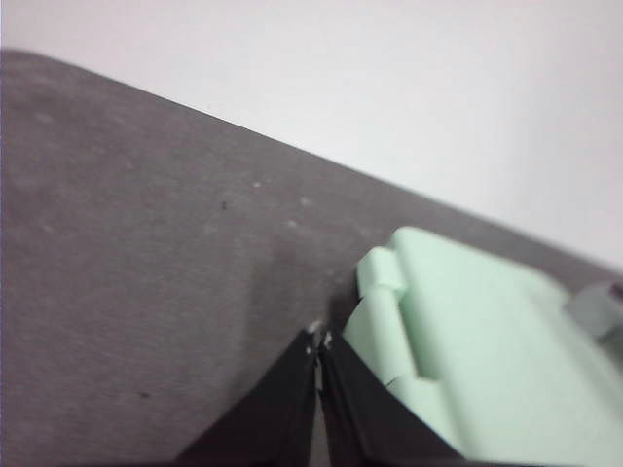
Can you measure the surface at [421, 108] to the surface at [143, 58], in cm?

~42.0 cm

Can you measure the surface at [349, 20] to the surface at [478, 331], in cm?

~50.7 cm

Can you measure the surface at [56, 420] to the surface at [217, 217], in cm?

~24.5 cm

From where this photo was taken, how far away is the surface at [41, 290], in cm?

Looks like 27.6 cm.

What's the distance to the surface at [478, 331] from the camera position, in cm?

Approximately 26.6 cm.

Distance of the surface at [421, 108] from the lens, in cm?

I'd say 68.9 cm.

